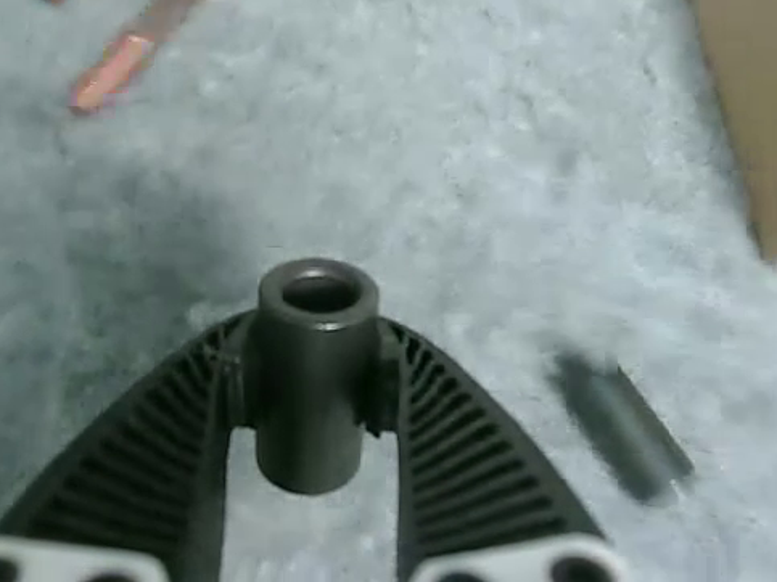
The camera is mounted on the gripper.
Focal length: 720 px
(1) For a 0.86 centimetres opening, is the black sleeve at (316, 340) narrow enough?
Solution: no
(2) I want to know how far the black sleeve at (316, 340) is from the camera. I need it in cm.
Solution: Estimated at 10.6 centimetres.
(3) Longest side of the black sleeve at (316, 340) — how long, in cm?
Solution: That's around 3.9 centimetres.
